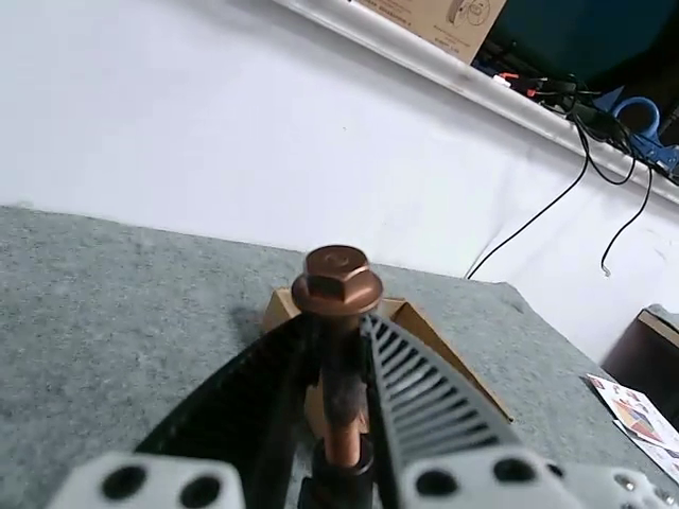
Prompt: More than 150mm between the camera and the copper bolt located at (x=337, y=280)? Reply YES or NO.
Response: NO.

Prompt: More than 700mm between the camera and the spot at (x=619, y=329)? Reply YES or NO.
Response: YES.

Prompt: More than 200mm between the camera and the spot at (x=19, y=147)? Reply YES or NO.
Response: YES.

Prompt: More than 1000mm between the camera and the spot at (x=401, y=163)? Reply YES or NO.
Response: NO.

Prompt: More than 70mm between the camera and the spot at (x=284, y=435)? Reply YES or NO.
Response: YES.

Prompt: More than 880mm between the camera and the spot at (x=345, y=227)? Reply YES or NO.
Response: NO.

